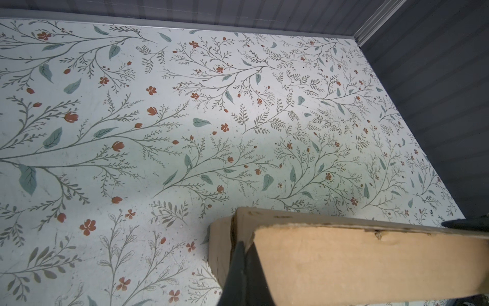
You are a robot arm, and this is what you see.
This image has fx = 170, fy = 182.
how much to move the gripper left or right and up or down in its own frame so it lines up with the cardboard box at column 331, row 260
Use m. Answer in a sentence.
Shift 0.067 m to the right and 0.037 m down.
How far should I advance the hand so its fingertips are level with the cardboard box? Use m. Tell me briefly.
Approximately 0.019 m.
